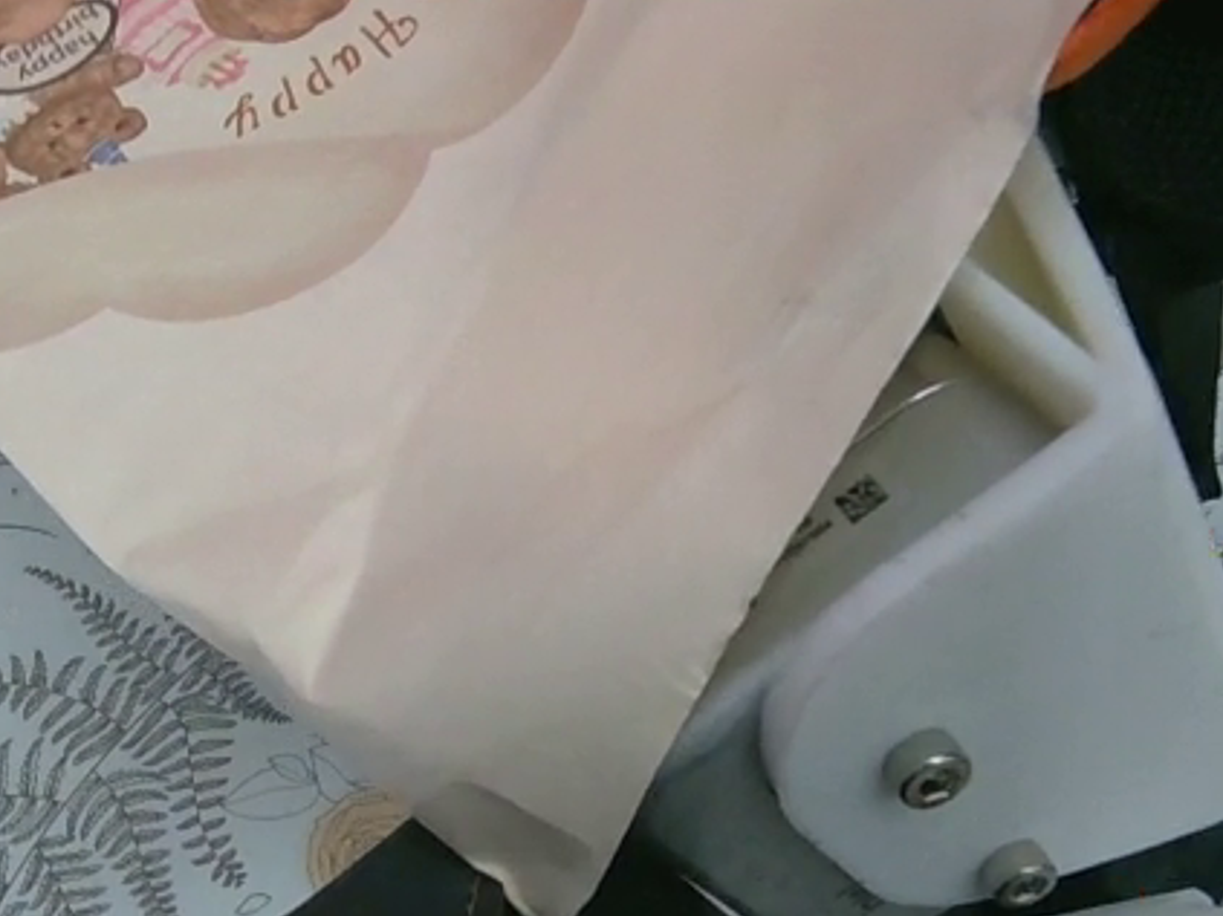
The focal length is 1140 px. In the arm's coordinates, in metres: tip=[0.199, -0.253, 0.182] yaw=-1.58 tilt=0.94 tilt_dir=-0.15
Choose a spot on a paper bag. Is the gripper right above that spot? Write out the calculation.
Paper bag: at (435, 284)
Where the gripper would land: (527, 751)
Offset right in the image ~ -0.016 m
Offset up in the image ~ 0.046 m
Image right, in the arm's axes = (cos(yaw), sin(yaw)) = (cos(-1.58), sin(-1.58)) = (-0.009, -1.000)
Image up, in the arm's axes = (-sin(yaw), cos(yaw)) = (1.000, -0.009)
Move = offset right * image right + offset up * image up = -0.016 * (-0.009, -1.000) + 0.046 * (1.000, -0.009) = (0.046, 0.016) m
New position = tip + move = (0.199, -0.253) + (0.046, 0.016) = (0.245, -0.237) m
Distance to move = sqrt(0.046**2 + 0.016**2) = 0.049 m
Lined up (within 0.02 m)? 0.049 >= 0.02, so no
